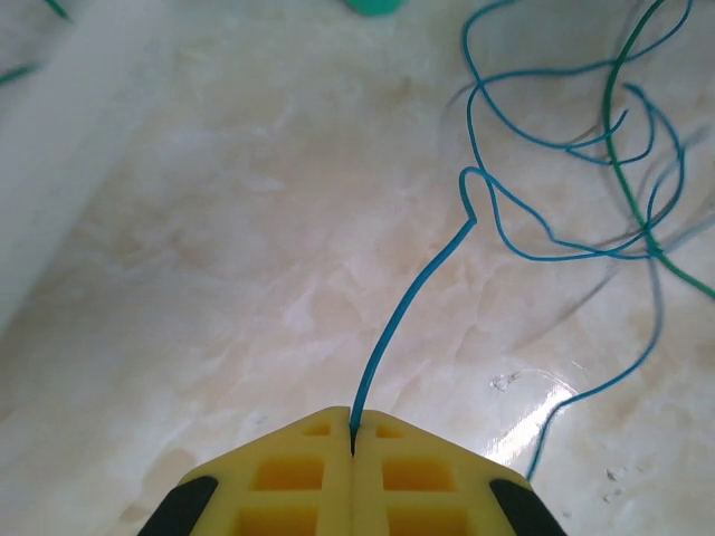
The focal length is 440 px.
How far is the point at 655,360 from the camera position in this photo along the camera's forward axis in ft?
0.72

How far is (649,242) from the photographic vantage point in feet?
0.74

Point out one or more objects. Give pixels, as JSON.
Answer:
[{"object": "blue cable", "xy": [402, 313]}, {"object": "green cable", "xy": [608, 107]}]

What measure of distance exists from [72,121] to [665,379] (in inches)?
12.22

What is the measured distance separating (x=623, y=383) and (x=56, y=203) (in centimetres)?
28.1

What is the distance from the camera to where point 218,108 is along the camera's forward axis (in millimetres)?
209

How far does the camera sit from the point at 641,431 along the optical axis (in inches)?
8.49

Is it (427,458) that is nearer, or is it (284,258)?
(427,458)

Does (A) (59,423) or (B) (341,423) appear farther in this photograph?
(A) (59,423)

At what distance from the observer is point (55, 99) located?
0.20m

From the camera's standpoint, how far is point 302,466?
0.07m

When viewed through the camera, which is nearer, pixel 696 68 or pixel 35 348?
pixel 35 348

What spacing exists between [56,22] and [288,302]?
165 mm

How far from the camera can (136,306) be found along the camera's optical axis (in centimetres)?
19.6

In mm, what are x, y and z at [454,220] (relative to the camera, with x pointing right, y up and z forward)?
(51, 25, 217)

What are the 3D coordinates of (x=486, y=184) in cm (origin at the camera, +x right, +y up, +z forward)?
(6.9, 4.4, 22.0)

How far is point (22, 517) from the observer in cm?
18.2

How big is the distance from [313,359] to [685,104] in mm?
243
